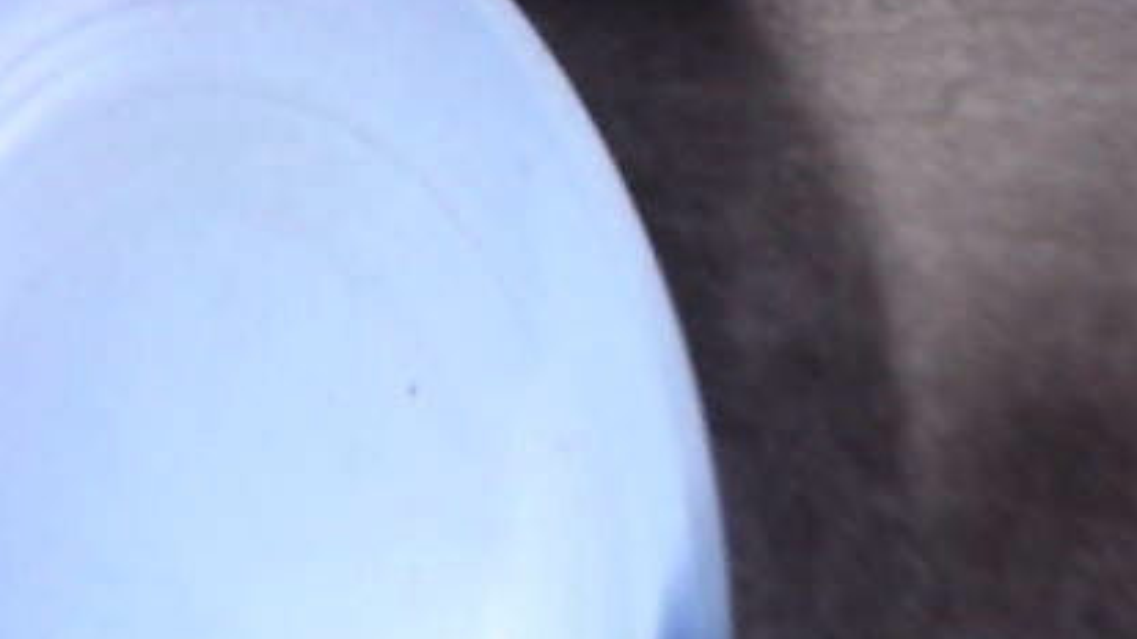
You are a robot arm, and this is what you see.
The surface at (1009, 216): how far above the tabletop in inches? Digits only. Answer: 0.0
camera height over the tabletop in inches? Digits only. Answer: 5.1
